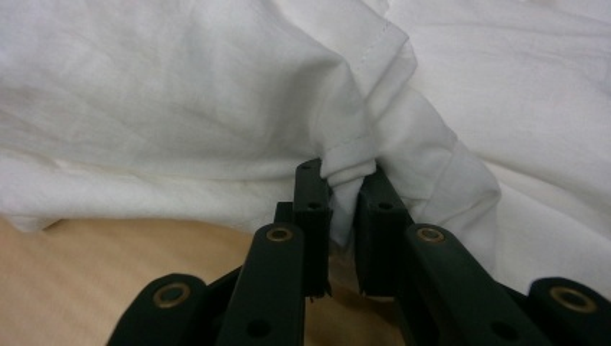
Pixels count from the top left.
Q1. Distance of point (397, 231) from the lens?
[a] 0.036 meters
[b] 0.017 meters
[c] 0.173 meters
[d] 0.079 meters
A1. [d] 0.079 meters

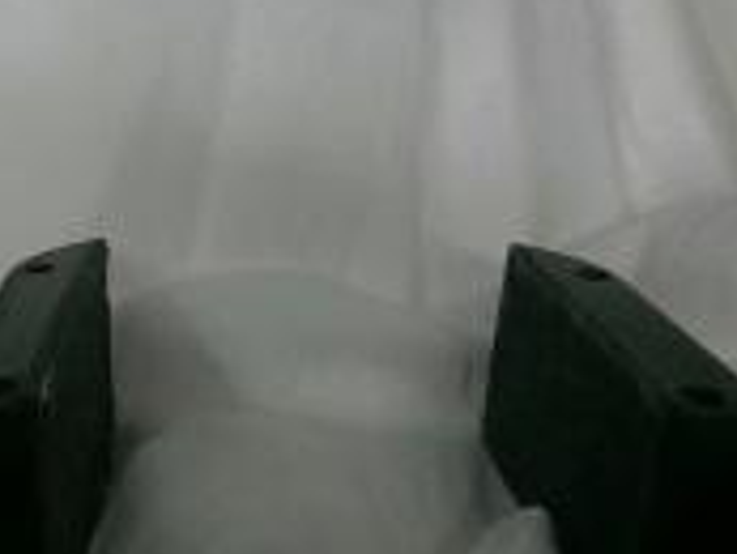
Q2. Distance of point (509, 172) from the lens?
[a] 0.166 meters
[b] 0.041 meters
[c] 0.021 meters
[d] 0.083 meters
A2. [a] 0.166 meters

